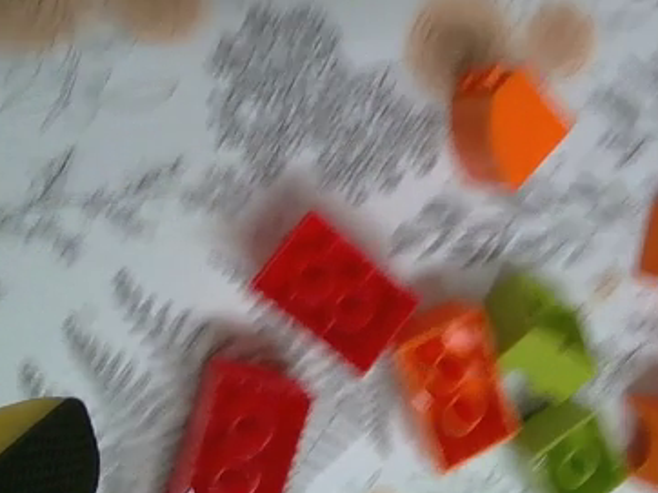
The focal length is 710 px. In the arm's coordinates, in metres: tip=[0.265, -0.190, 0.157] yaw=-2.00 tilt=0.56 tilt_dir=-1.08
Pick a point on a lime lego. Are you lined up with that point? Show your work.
Lime lego: at (540, 341)
Spot straight below the gripper: (222, 270)
Gap right in the picture ≈ 0.096 m
Gap up in the picture ≈ -0.025 m
Picture right, in the arm's axes = (cos(yaw), sin(yaw)) = (cos(-2.00), sin(-2.00)) = (-0.416, -0.909)
Picture up, in the arm's axes = (-sin(yaw), cos(yaw)) = (0.909, -0.416)
Move = gap right * picture right + gap up * picture up = 0.096 * (-0.416, -0.909) + (-0.025) * (0.909, -0.416) = (-0.063, -0.077) m
Goal = tip + move = (0.265, -0.190) + (-0.063, -0.077) = (0.202, -0.267) m
Length of the move = sqrt((-0.063)^2 + (-0.077)^2) = 0.099 m
Lined up (within 0.02 m)? 0.099 >= 0.02, so no
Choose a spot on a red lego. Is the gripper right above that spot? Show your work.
Red lego: at (333, 286)
Spot straight below the gripper: (222, 270)
Gap right in the picture ≈ 0.030 m
Gap up in the picture ≈ -0.004 m
Picture right, in the arm's axes = (cos(yaw), sin(yaw)) = (cos(-2.00), sin(-2.00)) = (-0.416, -0.909)
Picture up, in the arm's axes = (-sin(yaw), cos(yaw)) = (0.909, -0.416)
Move = gap right * picture right + gap up * picture up = 0.030 * (-0.416, -0.909) + (-0.004) * (0.909, -0.416) = (-0.016, -0.026) m
Goal = tip + move = (0.265, -0.190) + (-0.016, -0.026) = (0.249, -0.216) m
Length of the move = sqrt((-0.016)^2 + (-0.026)^2) = 0.031 m
Lined up (within 0.02 m)? 0.031 >= 0.02, so no
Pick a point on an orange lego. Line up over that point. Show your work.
Orange lego: at (453, 386)
Spot straight below the gripper: (222, 270)
Gap right in the picture ≈ 0.072 m
Gap up in the picture ≈ -0.041 m
Picture right, in the arm's axes = (cos(yaw), sin(yaw)) = (cos(-2.00), sin(-2.00)) = (-0.416, -0.909)
Picture up, in the arm's axes = (-sin(yaw), cos(yaw)) = (0.909, -0.416)
Move = gap right * picture right + gap up * picture up = 0.072 * (-0.416, -0.909) + (-0.041) * (0.909, -0.416) = (-0.067, -0.048) m
Goal = tip + move = (0.265, -0.190) + (-0.067, -0.048) = (0.198, -0.238) m
Length of the move = sqrt((-0.067)^2 + (-0.048)^2) = 0.082 m
Lined up already (within 0.02 m)? 0.082 >= 0.02, so no
